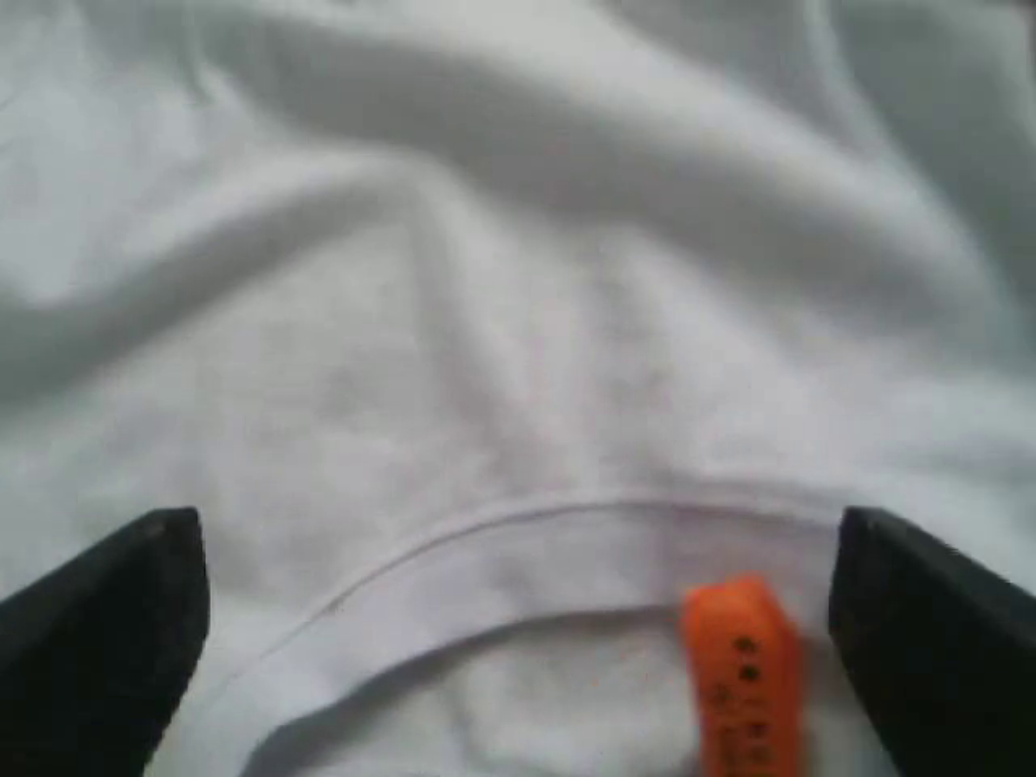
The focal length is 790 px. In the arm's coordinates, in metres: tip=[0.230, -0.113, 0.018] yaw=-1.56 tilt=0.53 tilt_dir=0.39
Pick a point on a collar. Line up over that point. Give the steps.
Collar: at (534, 536)
Going straight down, the gripper lands at: (565, 540)
Gap right in the image ~ -0.006 m
Gap up in the image ~ 0.001 m
Image right, in the arm's axes = (cos(yaw), sin(yaw)) = (cos(-1.56), sin(-1.56)) = (0.011, -1.000)
Image up, in the arm's axes = (-sin(yaw), cos(yaw)) = (1.000, 0.011)
Move = gap right * image right + gap up * image up = -0.006 * (0.011, -1.000) + 0.001 * (1.000, 0.011) = (0.001, 0.006) m
New position = tip + move = (0.230, -0.113) + (0.001, 0.006) = (0.231, -0.107) m
Distance to move = sqrt(0.001**2 + 0.006**2) = 0.006 m
Lined up to begin with (within 0.02 m)? 0.006 < 0.02, so yes
